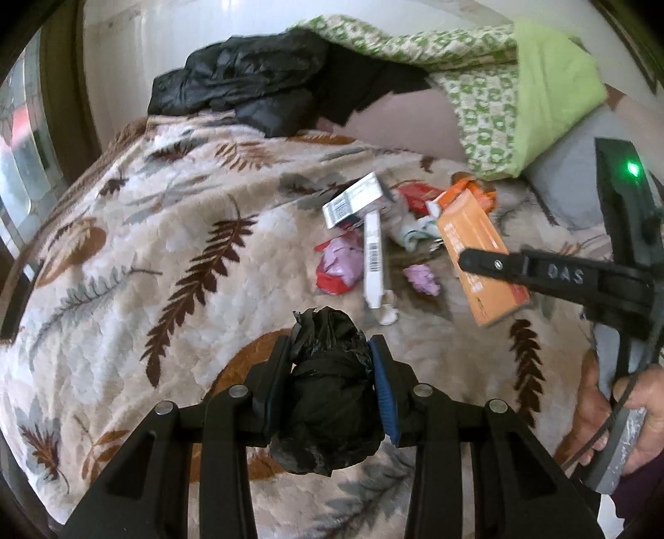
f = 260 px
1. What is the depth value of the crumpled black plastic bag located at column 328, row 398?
About 9.4 centimeters from the camera.
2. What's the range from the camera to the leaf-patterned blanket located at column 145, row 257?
22.9 centimeters.
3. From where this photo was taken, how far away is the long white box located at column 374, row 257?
23.1 centimeters, roughly.
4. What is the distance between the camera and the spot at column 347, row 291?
Roughly 25.9 centimeters from the viewpoint.
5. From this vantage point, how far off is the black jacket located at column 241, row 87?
It's roughly 42.4 centimeters from the lens.
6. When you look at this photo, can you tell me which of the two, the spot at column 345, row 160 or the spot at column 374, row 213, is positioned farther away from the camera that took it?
My answer is the spot at column 345, row 160.
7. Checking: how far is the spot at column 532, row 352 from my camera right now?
I'd say 21.7 centimeters.
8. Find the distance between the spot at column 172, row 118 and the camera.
About 49.2 centimeters.
